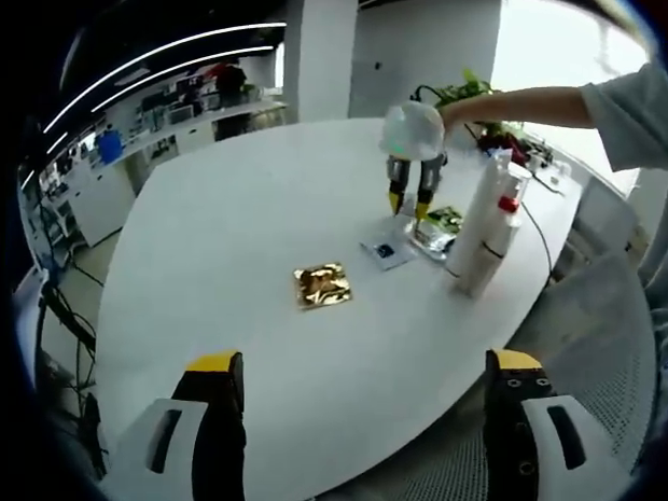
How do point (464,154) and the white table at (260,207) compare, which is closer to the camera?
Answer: It's the white table at (260,207).
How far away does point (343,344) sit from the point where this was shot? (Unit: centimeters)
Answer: The depth is 22.1 cm.
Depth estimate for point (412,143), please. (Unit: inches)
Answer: About 9.2 in.
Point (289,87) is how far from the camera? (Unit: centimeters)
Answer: 228.6 cm from the camera.
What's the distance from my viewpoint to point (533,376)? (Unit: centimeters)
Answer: 5.7 cm.
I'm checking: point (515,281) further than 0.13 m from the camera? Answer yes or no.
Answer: yes
